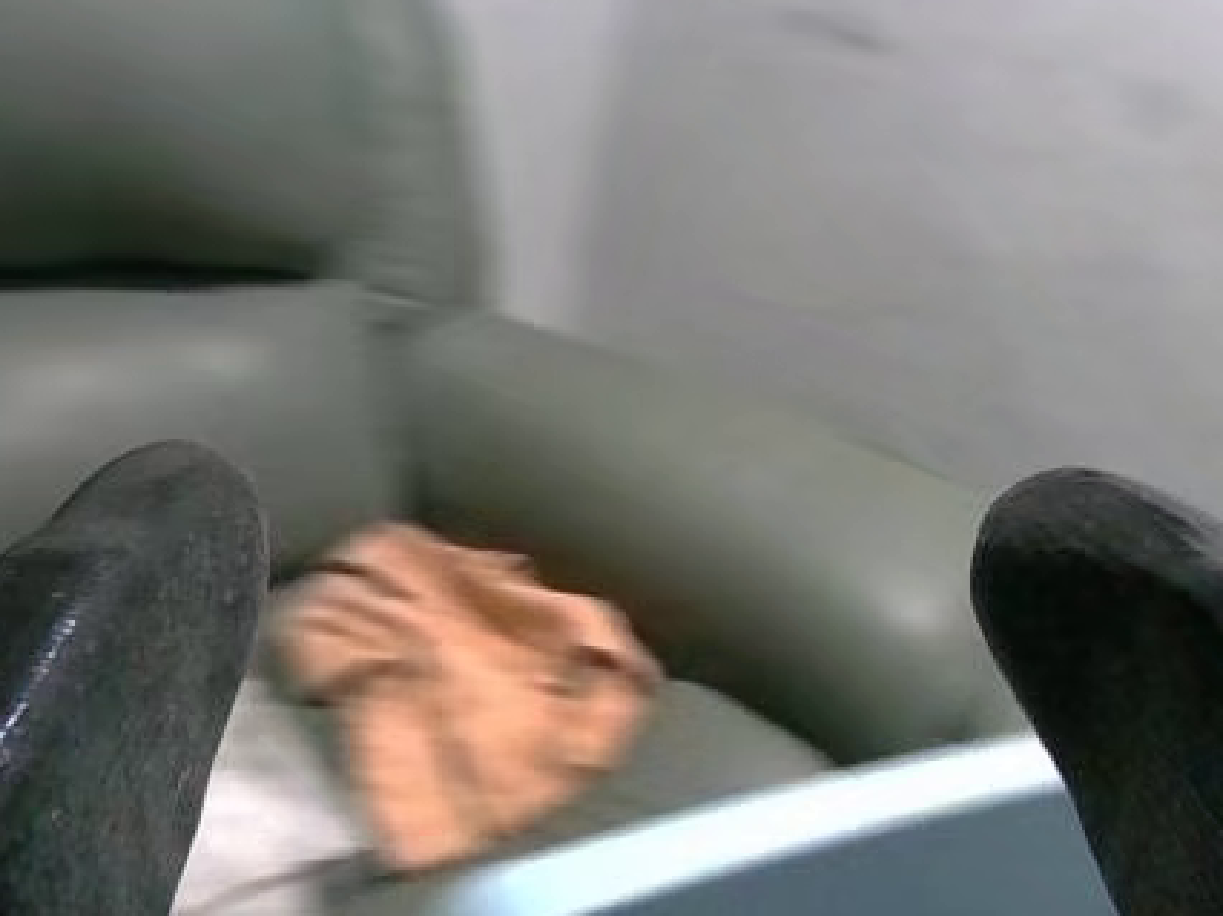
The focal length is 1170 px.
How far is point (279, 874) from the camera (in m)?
0.622
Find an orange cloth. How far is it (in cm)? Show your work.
Position in the image: (486, 690)
Edges: (343, 730), (598, 603)
Size in the image = sqrt((598 - 343)^2 + (730 - 603)^2) = 285 px
True size ≈ 19.4 cm
Depth = focal length * true size / size in the image = 1170 * 19.4 / 285 = 79.6 cm
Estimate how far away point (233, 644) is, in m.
0.096
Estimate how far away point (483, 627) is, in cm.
82.5
